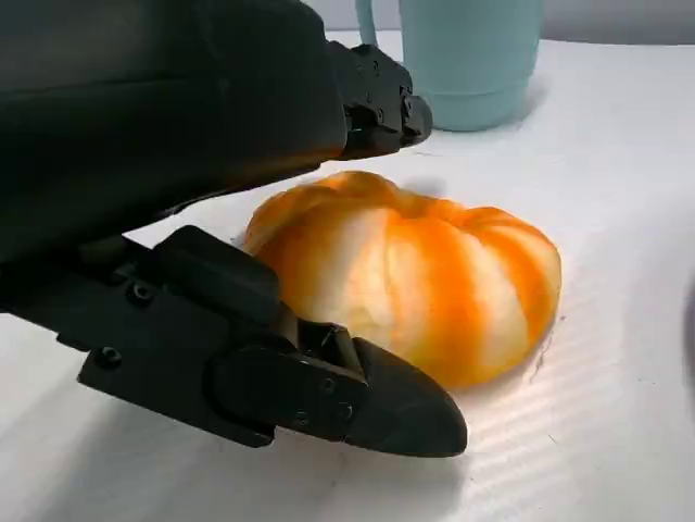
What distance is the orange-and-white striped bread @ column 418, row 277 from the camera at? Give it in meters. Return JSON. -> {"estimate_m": 0.117}
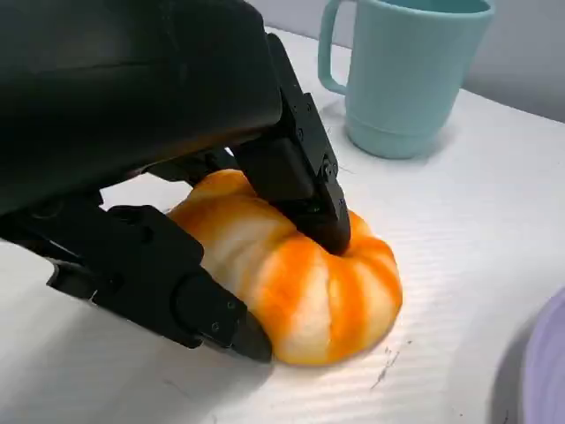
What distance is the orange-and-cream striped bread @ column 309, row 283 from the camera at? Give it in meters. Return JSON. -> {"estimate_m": 0.126}
